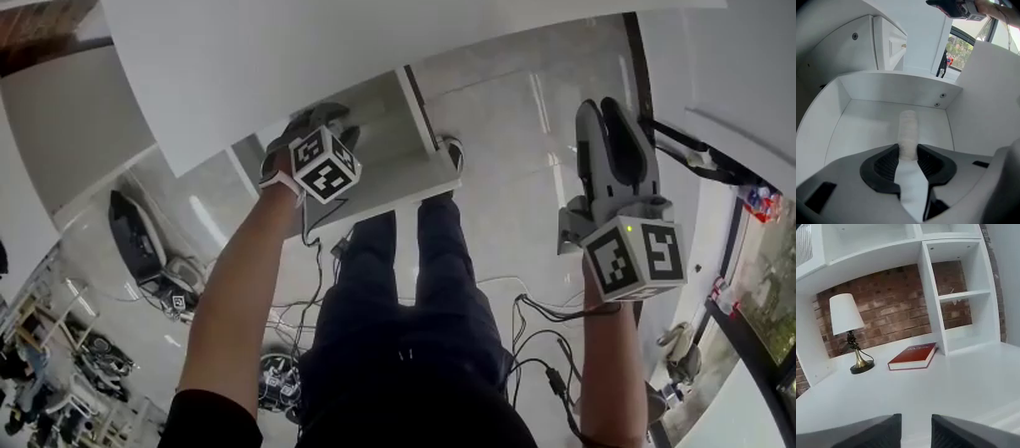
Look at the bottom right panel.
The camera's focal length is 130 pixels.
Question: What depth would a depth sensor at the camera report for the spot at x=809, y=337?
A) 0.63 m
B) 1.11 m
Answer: A)

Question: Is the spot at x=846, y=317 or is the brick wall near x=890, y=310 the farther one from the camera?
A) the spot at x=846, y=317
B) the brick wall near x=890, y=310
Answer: B)

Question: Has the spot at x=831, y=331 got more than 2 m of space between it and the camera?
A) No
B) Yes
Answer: A)

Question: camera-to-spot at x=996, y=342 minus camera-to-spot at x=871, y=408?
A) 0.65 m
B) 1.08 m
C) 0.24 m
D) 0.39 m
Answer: C)

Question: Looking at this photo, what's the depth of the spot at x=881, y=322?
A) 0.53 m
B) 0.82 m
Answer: B)

